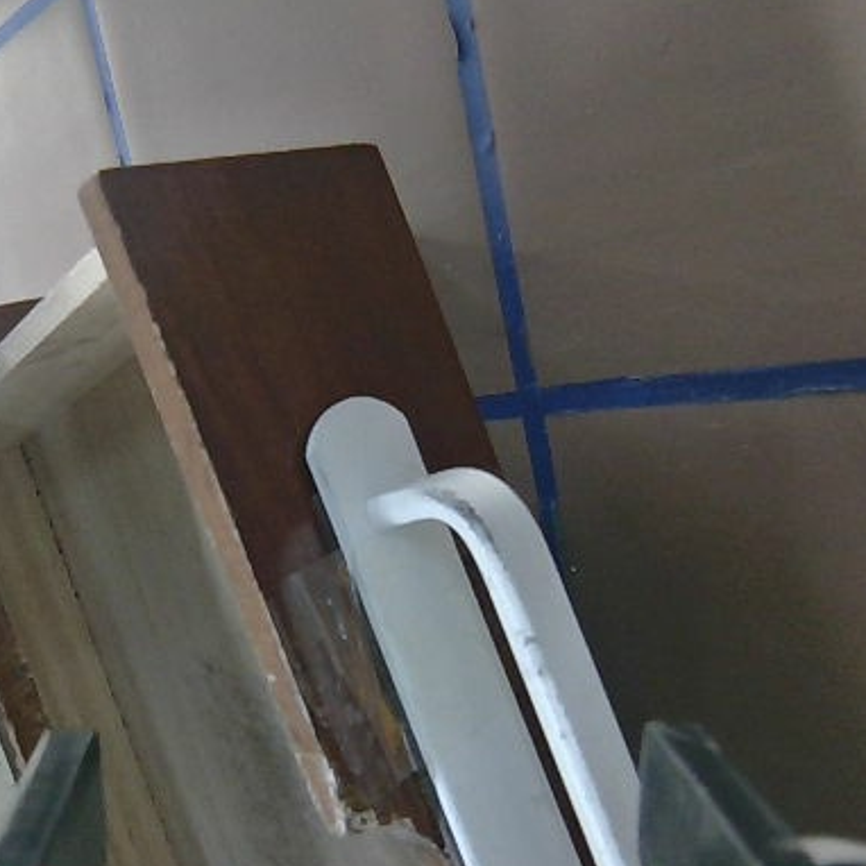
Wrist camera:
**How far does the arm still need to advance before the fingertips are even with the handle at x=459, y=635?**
The handle at x=459, y=635 lies ahead of the gripper tips, along the gripper axis, by 6.6 centimetres.

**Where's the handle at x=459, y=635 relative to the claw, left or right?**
To line up with the handle at x=459, y=635, the gripper must shift right.

